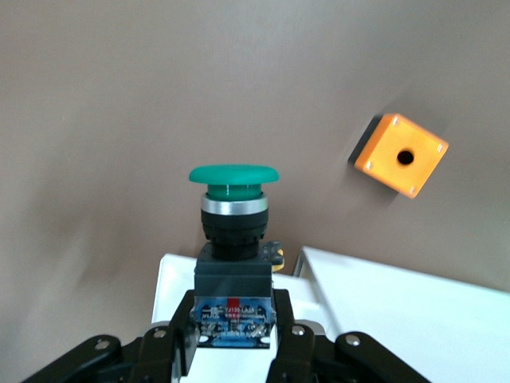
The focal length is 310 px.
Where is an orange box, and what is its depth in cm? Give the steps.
Pixel: (399, 153)
Edges: (365, 133), (431, 172)
Size in pixels = √((431 − 365)² + (172 − 133)²) = 77 px
Physical size ≈ 9.8 cm
Distance = focal length × physical size ÷ size in pixels = 310 × 9.8 ÷ 77 = 39.5 cm
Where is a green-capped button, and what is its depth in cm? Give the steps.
Pixel: (231, 183)
Edges: (196, 182), (270, 182)
Size in pixels = 270 − 196 = 74 px
Physical size ≈ 3.1 cm
Distance = focal length × physical size ÷ size in pixels = 310 × 3.1 ÷ 74 = 13.0 cm
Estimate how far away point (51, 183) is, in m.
0.429
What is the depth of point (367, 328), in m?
0.275
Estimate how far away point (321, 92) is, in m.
0.406
